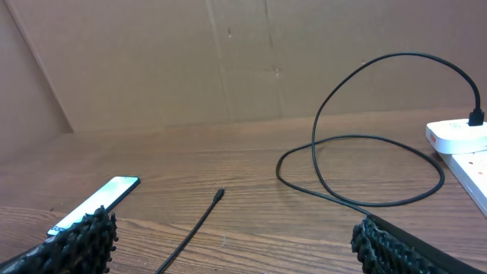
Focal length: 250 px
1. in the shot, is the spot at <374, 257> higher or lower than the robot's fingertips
lower
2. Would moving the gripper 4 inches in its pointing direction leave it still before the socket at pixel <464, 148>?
yes
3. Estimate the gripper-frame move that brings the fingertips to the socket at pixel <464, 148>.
right: 11.9 inches, down: 3.2 inches and forward: 8.8 inches
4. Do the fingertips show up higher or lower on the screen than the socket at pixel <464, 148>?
lower
